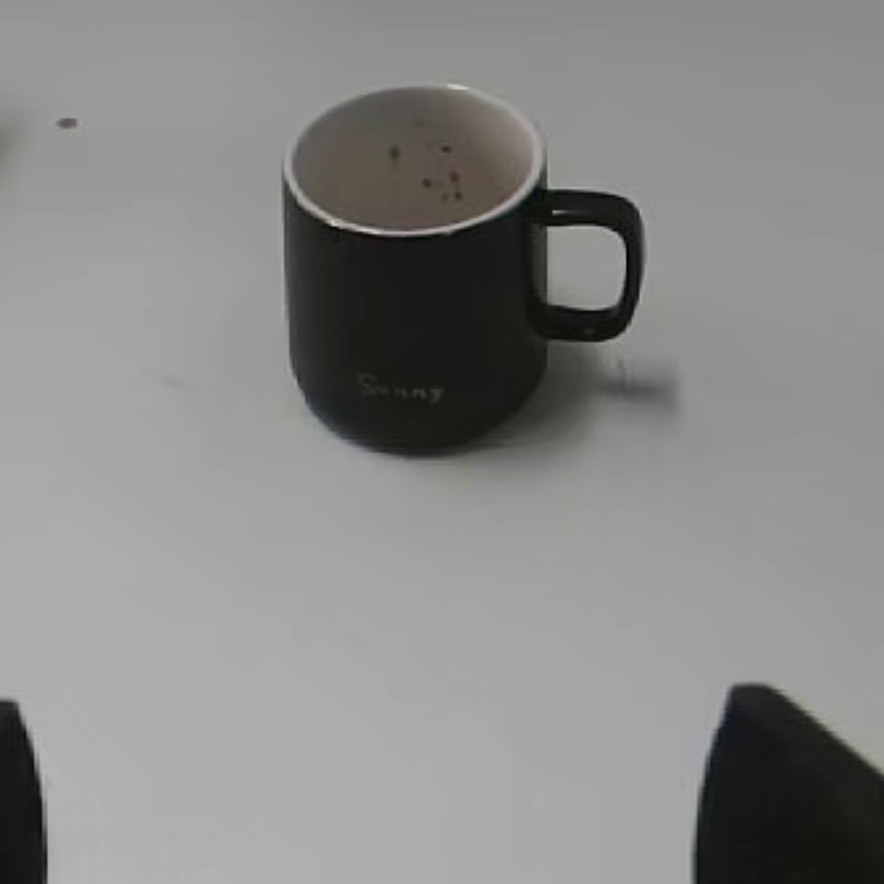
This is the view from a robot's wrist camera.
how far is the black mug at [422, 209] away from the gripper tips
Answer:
Approximately 360 mm.
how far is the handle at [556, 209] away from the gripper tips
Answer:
Approximately 304 mm.
